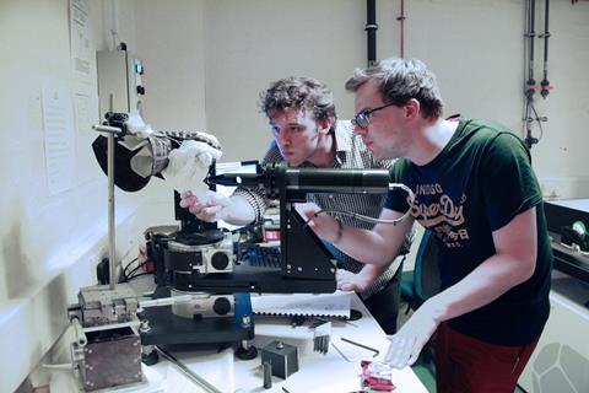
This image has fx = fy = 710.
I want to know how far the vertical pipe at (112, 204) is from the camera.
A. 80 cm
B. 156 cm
B
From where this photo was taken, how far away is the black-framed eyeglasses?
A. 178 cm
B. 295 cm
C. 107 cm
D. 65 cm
A
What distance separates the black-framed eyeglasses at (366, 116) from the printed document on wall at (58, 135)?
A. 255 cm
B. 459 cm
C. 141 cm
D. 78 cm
D
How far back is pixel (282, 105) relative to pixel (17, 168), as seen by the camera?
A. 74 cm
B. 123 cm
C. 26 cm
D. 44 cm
D
